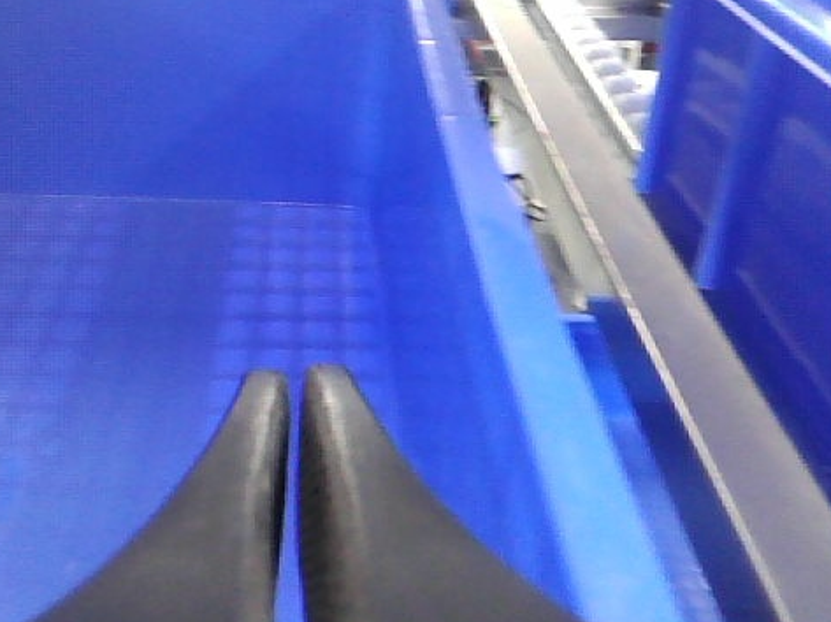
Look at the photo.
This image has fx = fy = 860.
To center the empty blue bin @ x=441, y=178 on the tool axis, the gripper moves 50 mm to the right and 25 mm down.
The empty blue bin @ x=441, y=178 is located 179 mm from the end effector's fingertips.
